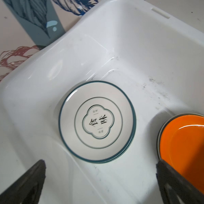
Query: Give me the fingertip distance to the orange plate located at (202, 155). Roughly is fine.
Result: 28 cm
